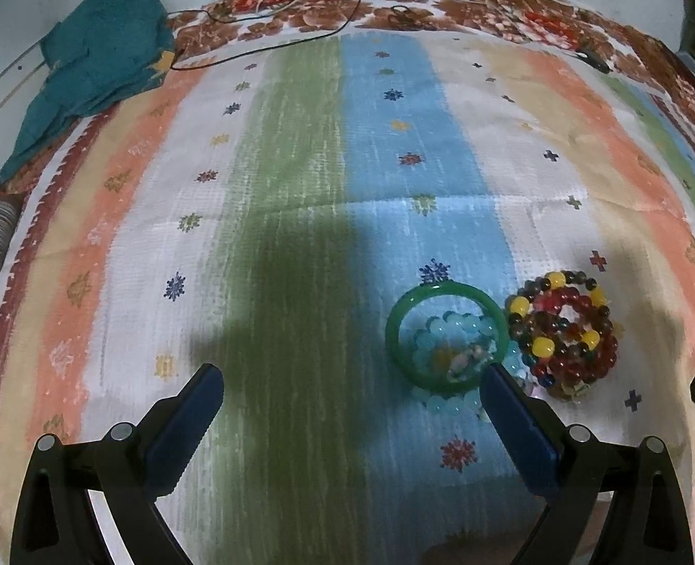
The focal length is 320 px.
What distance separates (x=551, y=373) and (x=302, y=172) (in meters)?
0.247

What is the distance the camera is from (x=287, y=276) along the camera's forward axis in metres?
0.212

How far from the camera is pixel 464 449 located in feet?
0.510

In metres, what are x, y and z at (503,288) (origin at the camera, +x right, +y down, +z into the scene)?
(0.107, 0.004, 0.197)

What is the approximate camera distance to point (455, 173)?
0.806ft

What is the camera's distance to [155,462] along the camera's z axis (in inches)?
2.31

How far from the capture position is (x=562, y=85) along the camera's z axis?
332 mm

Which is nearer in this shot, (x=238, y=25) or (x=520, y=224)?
(x=520, y=224)

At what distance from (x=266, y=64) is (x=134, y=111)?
22.5 centimetres

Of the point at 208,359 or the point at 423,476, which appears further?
the point at 208,359

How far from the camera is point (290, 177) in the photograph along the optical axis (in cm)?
25.6

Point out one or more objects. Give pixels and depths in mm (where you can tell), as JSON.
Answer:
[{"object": "striped cloth", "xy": [294, 186], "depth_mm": 250}, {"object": "green bangle", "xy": [446, 338]}]

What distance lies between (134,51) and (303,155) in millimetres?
550

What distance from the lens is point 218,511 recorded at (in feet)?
0.451

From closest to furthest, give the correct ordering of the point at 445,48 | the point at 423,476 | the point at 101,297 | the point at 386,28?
the point at 423,476, the point at 101,297, the point at 445,48, the point at 386,28

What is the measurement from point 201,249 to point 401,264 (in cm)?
15.0

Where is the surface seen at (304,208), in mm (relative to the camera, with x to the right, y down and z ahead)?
(-33, -58, 239)

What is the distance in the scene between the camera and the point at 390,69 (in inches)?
13.34
